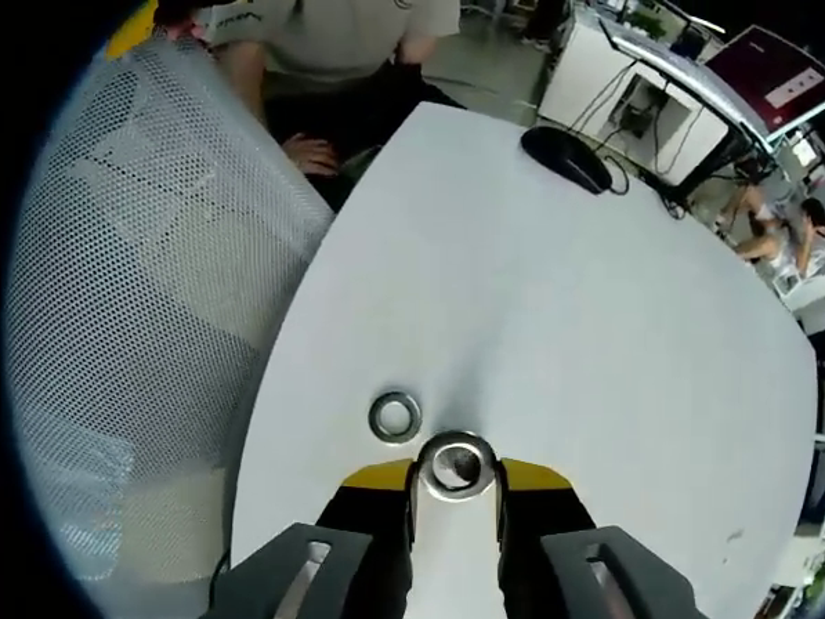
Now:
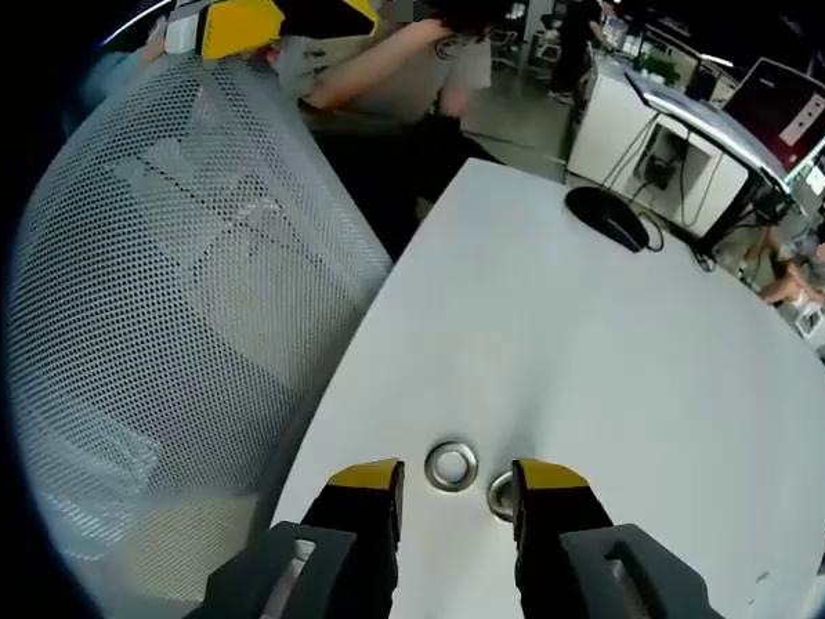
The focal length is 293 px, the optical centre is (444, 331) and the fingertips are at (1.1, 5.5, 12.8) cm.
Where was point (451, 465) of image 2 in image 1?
[394, 415]
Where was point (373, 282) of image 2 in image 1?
[315, 236]
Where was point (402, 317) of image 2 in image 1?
[343, 268]
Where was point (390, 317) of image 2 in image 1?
[332, 270]
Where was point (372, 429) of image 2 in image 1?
[317, 383]
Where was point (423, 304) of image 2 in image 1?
[364, 254]
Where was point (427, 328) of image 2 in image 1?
[368, 278]
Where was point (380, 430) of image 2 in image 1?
[325, 384]
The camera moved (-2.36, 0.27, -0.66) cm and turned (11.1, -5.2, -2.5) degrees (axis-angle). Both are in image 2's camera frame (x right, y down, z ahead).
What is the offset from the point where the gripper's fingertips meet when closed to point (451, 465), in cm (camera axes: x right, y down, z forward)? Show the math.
Same point in image 1: (394, 415)
Lens distortion: small
Without the rotation = (394, 415) rotated by (-11.1, 5.2, 2.5) degrees = (413, 477)
Shift in x = 413 - 451 = -38 px
Pixels from centre = 413 - 444 = -31 px
Depth = (focal length × move right - pixels from centre × move ahead) / shift = (293 × (-2.36) - (-31) × (-0.66)) / (-38) = (-691.48 - 20.46) / (-38) = -711.94 / (-38) = 18.7 cm
Right of the camera ≈ 0.4 cm
Down from the camera ≈ 9.2 cm
Offset = (right, down, depth) - fingertips = (0.4, 9.2, 18.7) - (1.1, 5.5, 12.8) = (-0.7, 3.7, 5.9) cm
Between the fingers? no
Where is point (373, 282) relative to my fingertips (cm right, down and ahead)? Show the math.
Same point in image 1: (315, 236)
Lens distortion: too large to triangulate
Estimated depth ≈ 26.0 cm
Right of the camera ≈ -6.5 cm
Down from the camera ≈ -4.5 cm
Offset = (right, down, depth) - fingertips = (-6.5, -4.5, 26.0) - (1.1, 5.5, 12.8) = (-7.6, -10.0, 13.2) cm
Between the fingers? no
